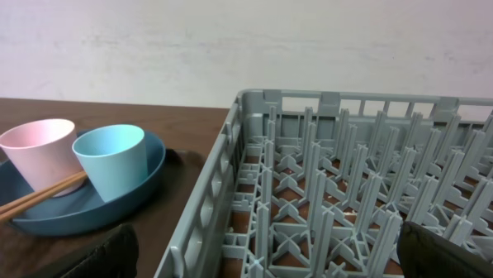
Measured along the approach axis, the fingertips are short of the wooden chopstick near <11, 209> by one hundred forty millimetres.
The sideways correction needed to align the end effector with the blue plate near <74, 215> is one hundred eighty-seven millimetres left.
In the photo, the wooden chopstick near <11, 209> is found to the left of the gripper.
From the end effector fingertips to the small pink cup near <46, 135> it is three hundred eighty-four millimetres.
